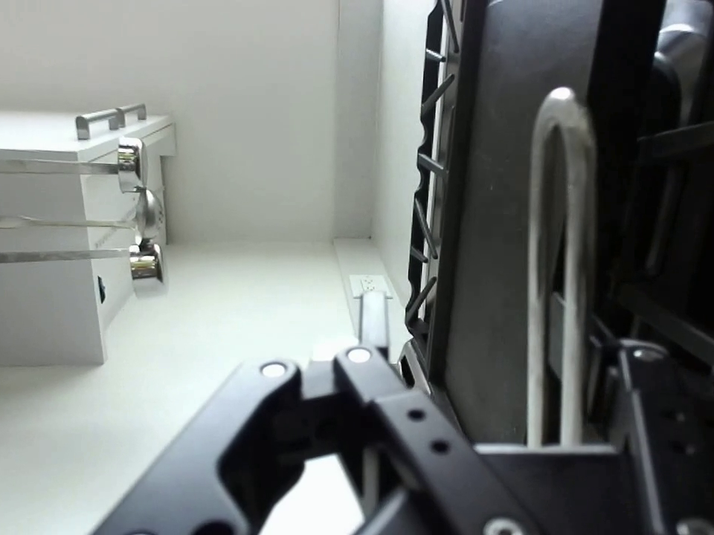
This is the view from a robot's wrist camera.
I'd like to know how much farther the point at (387, 217) is than the point at (419, 513) from where the camera is. [inches] Leave out the unit.
45.8
is the point at (237, 273) more distant from the lens than the point at (227, 395)
yes
what is distance of the point at (249, 178) to the camera
[inches] Leave out the unit.
56.1
Depth reading at the point at (520, 197), in inches? Leave out the unit.
13.8
Not the pixel distance, the real one: how far is the point at (520, 197) from the point at (419, 513), in inches? Leave out the unit.
11.8
What is the depth value of the point at (65, 218), in inches? Leave out the unit.
28.8
